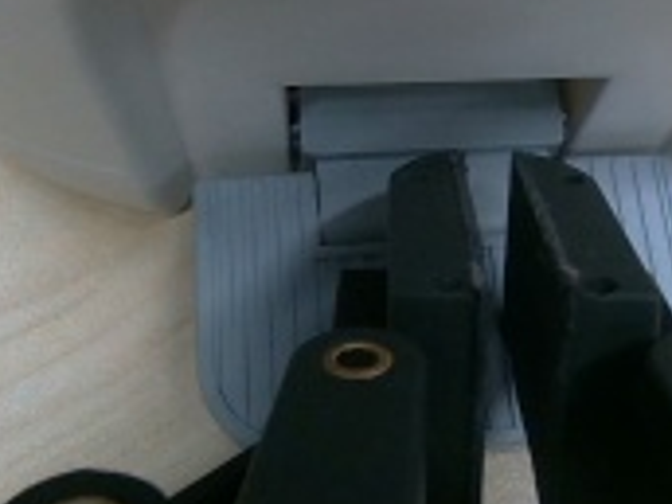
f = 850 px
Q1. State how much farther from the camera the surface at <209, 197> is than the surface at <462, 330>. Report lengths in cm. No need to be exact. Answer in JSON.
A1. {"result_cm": 3}

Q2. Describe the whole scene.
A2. A black two-fingered gripper reaches over a ribbed grey pedal at the base of a pale grey or beige body. Light wood-look flooring shows on the left. The picture is a little blurry.

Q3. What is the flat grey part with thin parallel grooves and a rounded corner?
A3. A foot pedal

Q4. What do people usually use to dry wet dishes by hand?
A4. A tea towel

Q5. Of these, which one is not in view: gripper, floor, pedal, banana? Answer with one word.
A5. Banana

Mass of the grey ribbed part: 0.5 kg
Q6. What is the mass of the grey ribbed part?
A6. 0.5 kg

